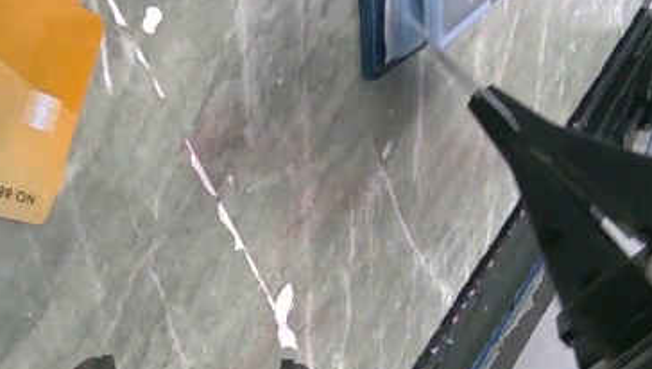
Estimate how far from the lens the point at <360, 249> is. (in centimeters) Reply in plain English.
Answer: 33.3 cm, roughly.
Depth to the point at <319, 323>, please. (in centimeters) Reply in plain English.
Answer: Estimated at 32.0 cm.
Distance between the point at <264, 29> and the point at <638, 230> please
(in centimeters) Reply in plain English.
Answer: Around 12.3 cm, point to point.
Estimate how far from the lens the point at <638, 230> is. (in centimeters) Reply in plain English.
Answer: Roughly 21.5 cm from the viewpoint.
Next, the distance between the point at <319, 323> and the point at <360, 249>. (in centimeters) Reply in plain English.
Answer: 3.6 cm
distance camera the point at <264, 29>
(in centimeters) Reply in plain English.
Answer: Its depth is about 24.9 cm.
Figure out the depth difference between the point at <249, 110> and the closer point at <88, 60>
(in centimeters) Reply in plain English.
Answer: That's about 5.9 cm.
